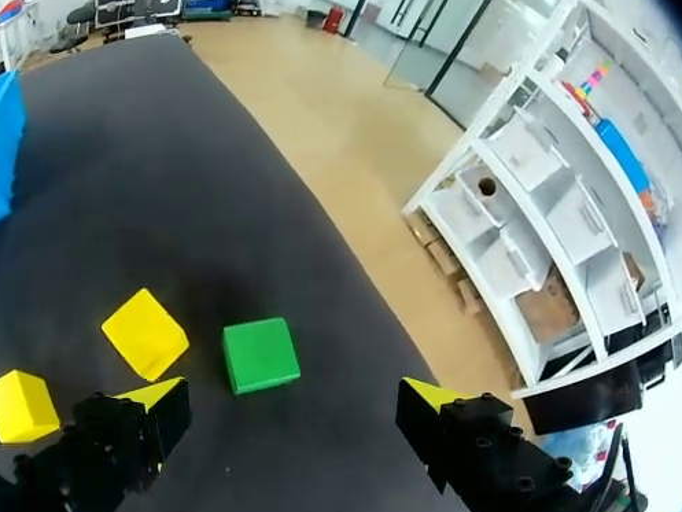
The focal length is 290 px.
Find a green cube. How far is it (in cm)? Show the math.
Pixel: (260, 353)
Opposite edges: (253, 322), (268, 388)
Span in pixels = sqrt((268 - 253)**2 + (388 - 322)**2) = 68 px
Real span ~ 3.0 cm
Depth = focal length * real span / span in pixels = 290 * 3.0 / 68 = 12.8 cm
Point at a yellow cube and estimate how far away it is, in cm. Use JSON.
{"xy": [144, 332], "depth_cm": 11.4}
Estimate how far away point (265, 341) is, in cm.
12.9
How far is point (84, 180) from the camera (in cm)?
16.6
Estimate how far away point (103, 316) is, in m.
0.134
